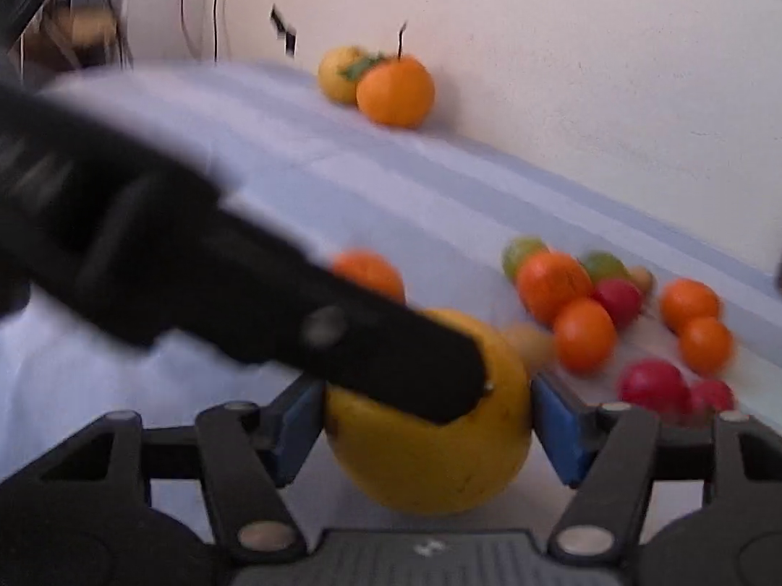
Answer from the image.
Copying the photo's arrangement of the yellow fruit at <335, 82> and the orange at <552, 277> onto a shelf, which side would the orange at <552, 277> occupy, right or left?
right
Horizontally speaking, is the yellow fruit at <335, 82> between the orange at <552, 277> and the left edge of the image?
yes
